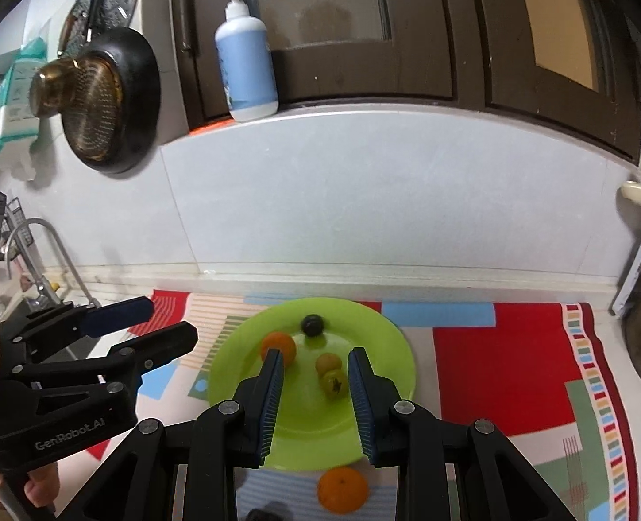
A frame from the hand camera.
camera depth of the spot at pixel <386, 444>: 6.2 centimetres
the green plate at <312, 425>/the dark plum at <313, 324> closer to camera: the green plate
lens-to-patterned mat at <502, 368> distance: 24.4 centimetres
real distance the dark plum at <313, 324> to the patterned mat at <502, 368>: 23.3 centimetres
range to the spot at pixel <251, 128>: 26.8 centimetres
